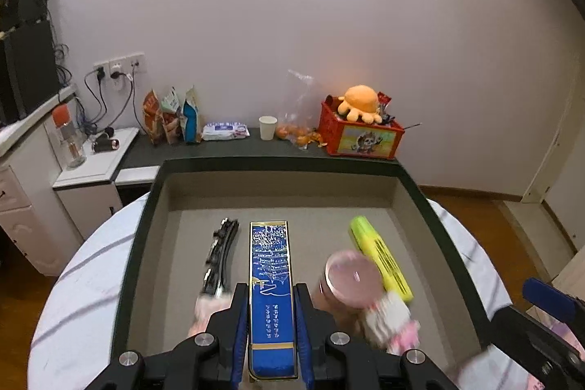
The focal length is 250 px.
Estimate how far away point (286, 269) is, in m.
0.12
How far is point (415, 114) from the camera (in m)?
1.07
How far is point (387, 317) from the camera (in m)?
0.17
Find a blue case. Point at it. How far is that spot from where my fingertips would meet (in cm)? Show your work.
Where the fingertips would meet: at (268, 292), depth ~ 13.1 cm
Blue case: at (273, 358), depth ~ 9.4 cm
Forward = object depth - fingertip depth = 9.4 - 13.1 = -3.7 cm
Right of the fingertips ~ 0.2 cm
Down from the fingertips ~ 2.0 cm
Total distance = sqrt(forward**2 + right**2 + down**2) = sqrt((-3.7)**2 + 0.2**2 + 2.0**2) = 4.2 cm
